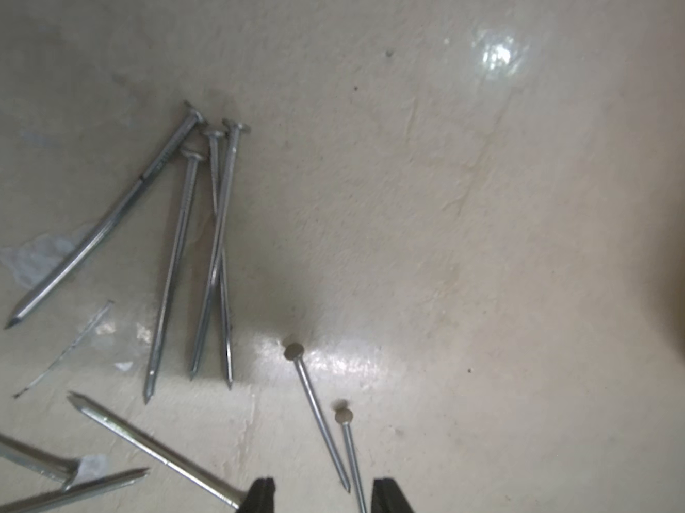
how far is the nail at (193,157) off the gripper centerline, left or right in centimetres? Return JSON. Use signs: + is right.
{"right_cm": -3.6}
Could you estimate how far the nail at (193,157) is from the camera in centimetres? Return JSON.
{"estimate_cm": 9.0}
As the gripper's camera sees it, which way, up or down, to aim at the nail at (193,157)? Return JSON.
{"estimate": "up"}
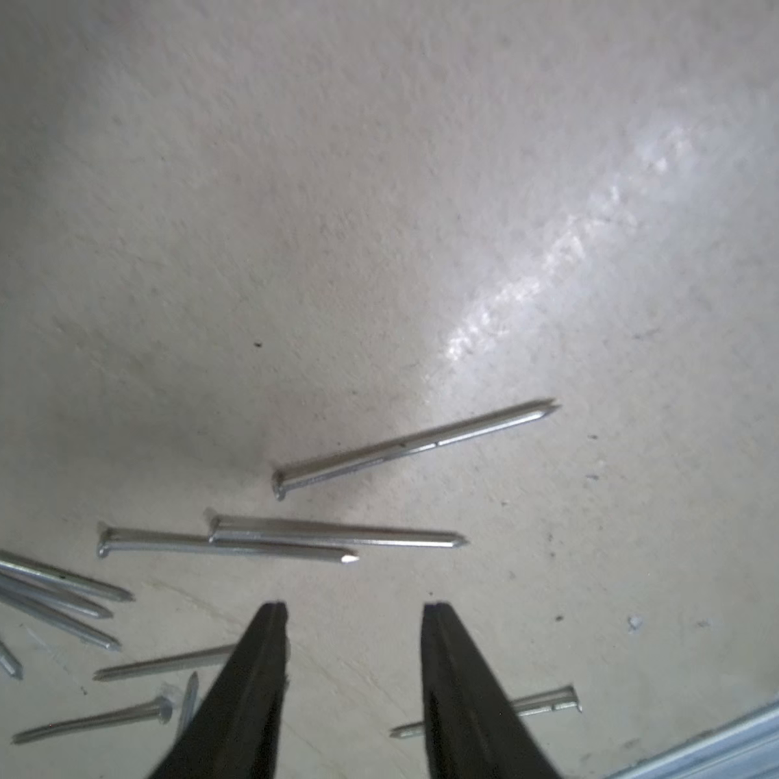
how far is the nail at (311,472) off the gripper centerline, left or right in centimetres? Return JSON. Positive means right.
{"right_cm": -1.4}
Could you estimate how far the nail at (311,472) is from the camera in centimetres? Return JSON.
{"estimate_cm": 11.7}
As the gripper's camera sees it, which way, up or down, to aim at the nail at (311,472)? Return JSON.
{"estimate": "up"}
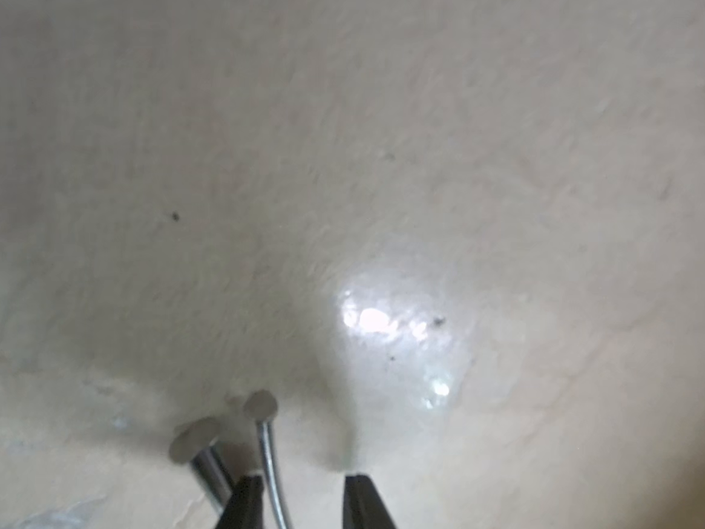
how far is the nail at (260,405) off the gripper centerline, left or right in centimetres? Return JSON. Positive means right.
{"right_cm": -1.2}
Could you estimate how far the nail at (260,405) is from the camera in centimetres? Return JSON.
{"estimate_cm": 8.7}
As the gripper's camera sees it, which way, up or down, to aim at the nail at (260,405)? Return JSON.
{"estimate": "up"}
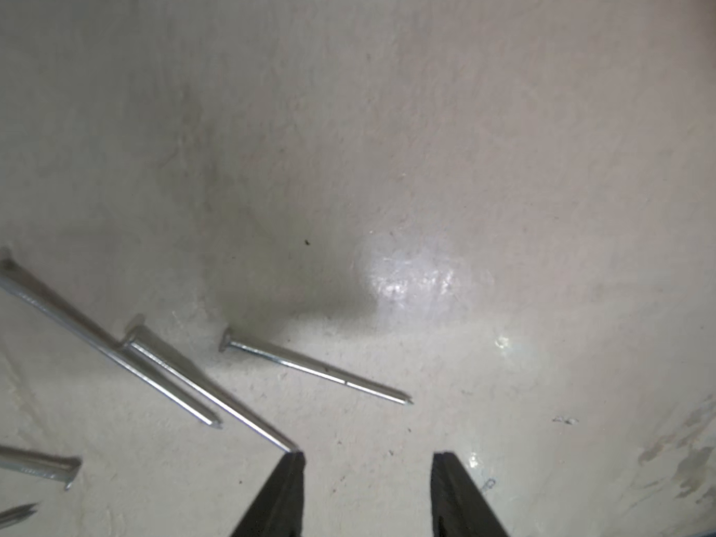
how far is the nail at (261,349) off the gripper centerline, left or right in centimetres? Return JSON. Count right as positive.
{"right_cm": -3.7}
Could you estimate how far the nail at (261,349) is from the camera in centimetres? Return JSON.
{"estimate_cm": 11.2}
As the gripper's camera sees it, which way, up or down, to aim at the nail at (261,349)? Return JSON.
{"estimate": "up"}
